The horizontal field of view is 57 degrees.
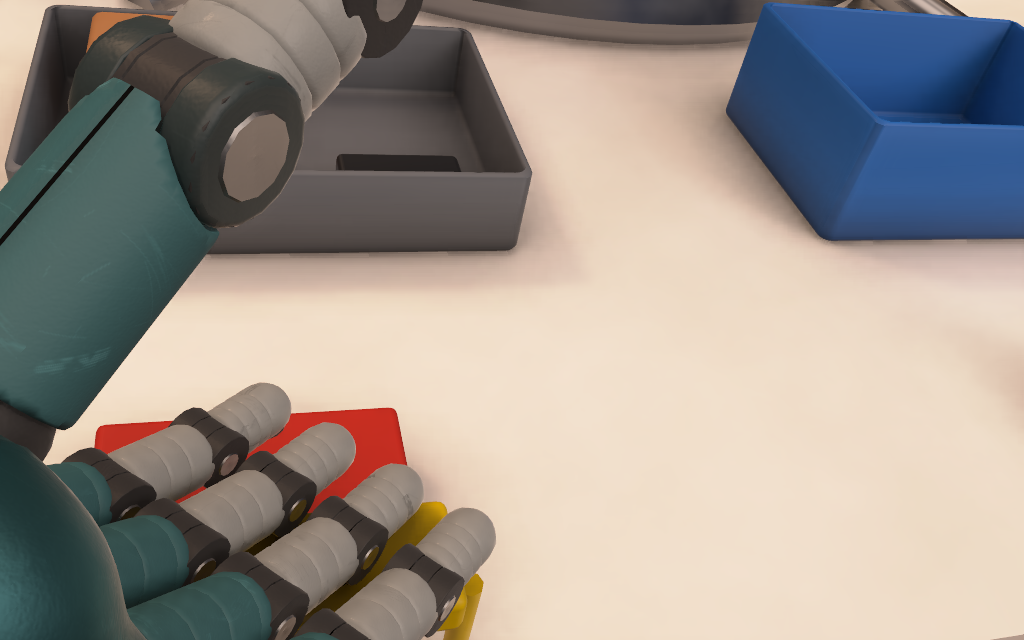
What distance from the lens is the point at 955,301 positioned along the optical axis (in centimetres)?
49.3

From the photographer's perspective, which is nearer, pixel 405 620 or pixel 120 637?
pixel 120 637

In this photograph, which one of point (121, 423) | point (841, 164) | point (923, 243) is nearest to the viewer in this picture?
point (121, 423)

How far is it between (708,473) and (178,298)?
0.231 m

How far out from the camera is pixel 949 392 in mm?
436

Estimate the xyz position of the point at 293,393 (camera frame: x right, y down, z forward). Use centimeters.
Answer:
(-8.6, 2.9, 36.6)

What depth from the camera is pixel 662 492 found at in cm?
36.0

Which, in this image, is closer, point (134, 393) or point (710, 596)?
point (710, 596)

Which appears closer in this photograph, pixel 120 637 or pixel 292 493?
pixel 120 637

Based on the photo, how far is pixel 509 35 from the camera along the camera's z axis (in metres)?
0.640

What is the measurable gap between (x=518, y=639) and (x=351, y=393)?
0.394 ft

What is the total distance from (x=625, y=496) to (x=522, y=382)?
0.220 feet

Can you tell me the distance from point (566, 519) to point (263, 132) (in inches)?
9.60

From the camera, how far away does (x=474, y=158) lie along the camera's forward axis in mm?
508

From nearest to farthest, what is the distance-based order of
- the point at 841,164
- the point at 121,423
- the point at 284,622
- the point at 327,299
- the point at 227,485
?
the point at 284,622
the point at 227,485
the point at 121,423
the point at 327,299
the point at 841,164

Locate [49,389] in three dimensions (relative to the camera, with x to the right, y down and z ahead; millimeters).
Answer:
(-57, 9, 114)

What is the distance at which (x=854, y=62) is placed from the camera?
1.981 ft

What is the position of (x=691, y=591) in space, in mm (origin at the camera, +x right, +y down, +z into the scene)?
(63, 96, 329)

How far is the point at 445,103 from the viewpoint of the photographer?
54.7cm

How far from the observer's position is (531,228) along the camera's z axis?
0.475 metres

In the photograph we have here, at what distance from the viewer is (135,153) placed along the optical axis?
4.61 inches

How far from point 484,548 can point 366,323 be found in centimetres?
18.4

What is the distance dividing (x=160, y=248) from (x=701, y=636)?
0.253 metres
